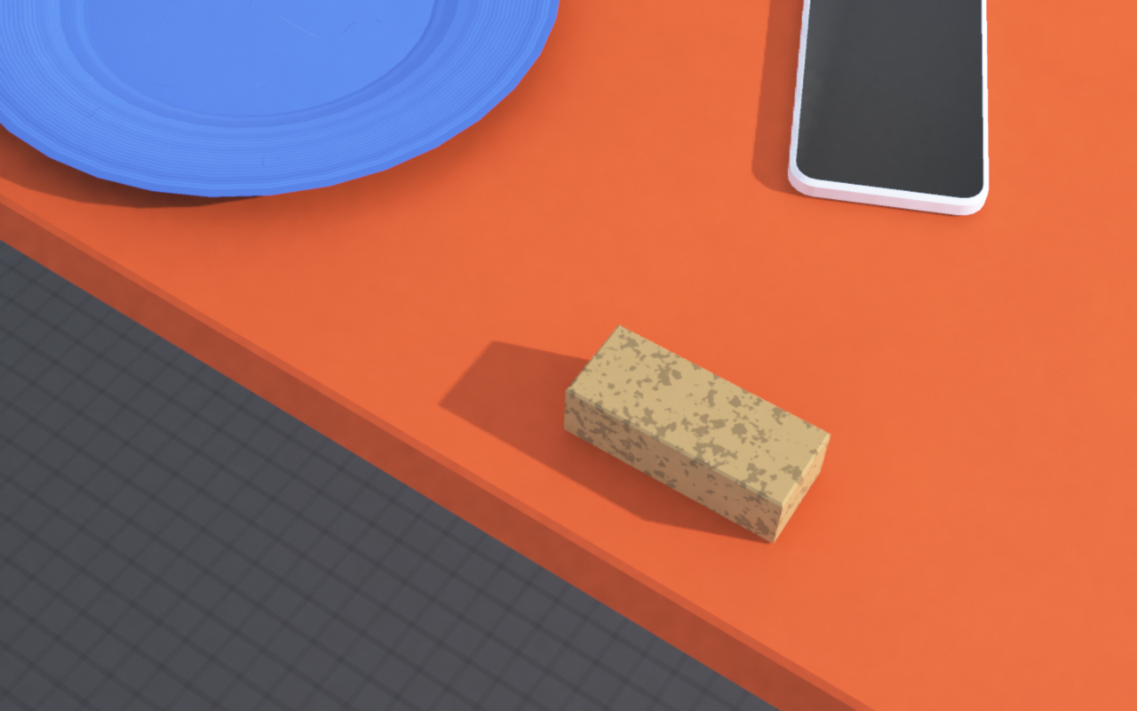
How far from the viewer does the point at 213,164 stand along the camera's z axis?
53.9cm

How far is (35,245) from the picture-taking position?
554 mm

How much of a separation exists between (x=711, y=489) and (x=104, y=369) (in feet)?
4.195

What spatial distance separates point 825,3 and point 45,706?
108.2 centimetres

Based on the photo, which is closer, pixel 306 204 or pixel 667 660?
pixel 306 204

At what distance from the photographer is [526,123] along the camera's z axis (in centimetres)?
57.2

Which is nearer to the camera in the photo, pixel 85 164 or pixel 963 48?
pixel 85 164

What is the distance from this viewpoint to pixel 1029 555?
46.9 centimetres

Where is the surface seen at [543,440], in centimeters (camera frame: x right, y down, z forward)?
(-0.8, 2.7, 49.0)

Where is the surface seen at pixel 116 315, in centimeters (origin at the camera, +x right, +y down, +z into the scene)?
(-48.3, -4.2, 167.4)

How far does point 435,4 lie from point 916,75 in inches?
7.25

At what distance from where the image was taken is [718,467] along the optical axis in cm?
45.9

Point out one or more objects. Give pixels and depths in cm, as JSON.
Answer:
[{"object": "box", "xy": [695, 432], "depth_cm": 46.6}]

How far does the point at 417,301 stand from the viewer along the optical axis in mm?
521

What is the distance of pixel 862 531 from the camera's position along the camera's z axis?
47.3cm

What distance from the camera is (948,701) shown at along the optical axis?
0.440 meters

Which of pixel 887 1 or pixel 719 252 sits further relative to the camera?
pixel 887 1

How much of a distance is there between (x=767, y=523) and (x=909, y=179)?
0.503 ft
